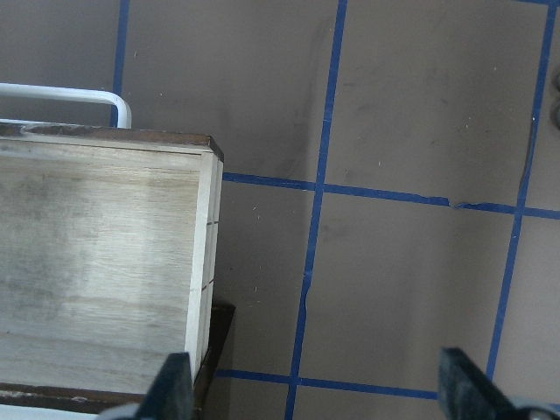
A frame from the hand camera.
Which is nearest the camera out of the spot at (84, 394) and the spot at (474, 139)? The spot at (84, 394).
Which is nearest the camera out of the spot at (535, 256) and the spot at (18, 311)? The spot at (18, 311).
Can you tell how far the spot at (399, 299) is from the camera? Around 48.7 cm.
The spot at (33, 78) — depth? Around 46.1 cm.
Looking at this photo, what's the depth of the spot at (205, 39)? Around 45.6 cm.
Find the real distance, not the image one, between the spot at (535, 256) and the spot at (84, 394). Around 49.0 cm.
Between the spot at (205, 39) and the spot at (18, 311), what's the distance? Around 33.2 cm.
Let me check the distance from the spot at (33, 78) to the spot at (399, 299). Around 49.7 cm.
